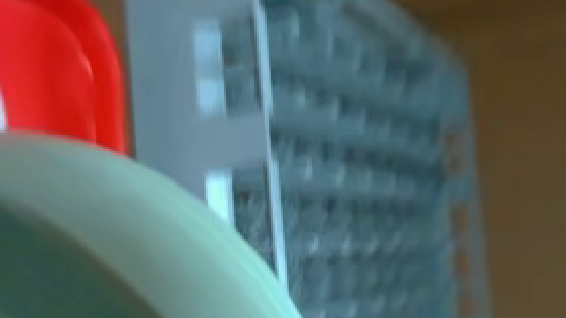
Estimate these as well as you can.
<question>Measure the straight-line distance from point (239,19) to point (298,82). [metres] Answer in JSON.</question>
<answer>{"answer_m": 0.107}</answer>
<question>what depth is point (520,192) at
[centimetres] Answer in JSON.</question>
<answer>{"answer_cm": 84.4}</answer>
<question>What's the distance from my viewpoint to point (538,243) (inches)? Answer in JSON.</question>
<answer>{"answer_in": 32.7}</answer>
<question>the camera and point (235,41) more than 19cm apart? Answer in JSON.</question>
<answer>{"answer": true}</answer>
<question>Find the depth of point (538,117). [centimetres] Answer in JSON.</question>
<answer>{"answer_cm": 84.1}</answer>
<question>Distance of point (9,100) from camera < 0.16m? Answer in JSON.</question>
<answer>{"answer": false}</answer>
